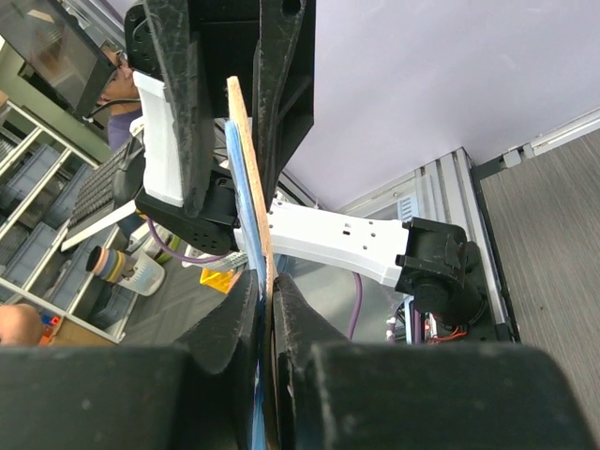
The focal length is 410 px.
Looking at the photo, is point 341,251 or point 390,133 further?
point 390,133

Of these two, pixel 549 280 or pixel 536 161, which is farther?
pixel 536 161

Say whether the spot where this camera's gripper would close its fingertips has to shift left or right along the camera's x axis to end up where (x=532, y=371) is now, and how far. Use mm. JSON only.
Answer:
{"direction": "right", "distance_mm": 32}

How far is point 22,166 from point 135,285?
155.8cm

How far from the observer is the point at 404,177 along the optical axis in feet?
2.540

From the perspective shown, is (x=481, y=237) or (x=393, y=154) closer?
(x=481, y=237)

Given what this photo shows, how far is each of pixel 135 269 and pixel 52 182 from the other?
127.4 cm

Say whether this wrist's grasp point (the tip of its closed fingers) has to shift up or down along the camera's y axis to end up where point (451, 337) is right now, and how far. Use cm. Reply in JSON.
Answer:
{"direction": "down", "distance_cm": 11.8}

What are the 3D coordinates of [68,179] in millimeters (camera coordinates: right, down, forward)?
(-2291, -452, 3859)

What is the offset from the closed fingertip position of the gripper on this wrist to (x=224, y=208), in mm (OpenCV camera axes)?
(-75, -39, 319)

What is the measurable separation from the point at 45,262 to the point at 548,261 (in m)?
3.687

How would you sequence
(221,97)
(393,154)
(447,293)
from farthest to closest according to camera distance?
(393,154), (447,293), (221,97)

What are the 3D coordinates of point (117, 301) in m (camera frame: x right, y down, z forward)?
(-1.667, 0.697, 3.582)

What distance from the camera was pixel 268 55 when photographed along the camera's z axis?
0.157 meters

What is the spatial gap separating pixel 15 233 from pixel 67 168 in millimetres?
868

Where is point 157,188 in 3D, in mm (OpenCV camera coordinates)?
(-156, -39, 431)

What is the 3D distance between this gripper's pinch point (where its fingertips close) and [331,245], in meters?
0.307

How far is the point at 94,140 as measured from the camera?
4.009 meters

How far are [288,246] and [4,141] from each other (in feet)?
13.854

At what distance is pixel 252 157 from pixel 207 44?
9.6 centimetres

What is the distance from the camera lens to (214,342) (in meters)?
0.080

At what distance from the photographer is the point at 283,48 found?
6.22 inches

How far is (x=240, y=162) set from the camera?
0.121m

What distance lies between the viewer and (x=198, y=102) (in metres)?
0.160

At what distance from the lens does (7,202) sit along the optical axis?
10.998 ft

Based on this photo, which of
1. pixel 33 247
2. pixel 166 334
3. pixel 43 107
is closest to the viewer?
pixel 166 334

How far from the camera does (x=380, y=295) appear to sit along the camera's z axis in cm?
63.9
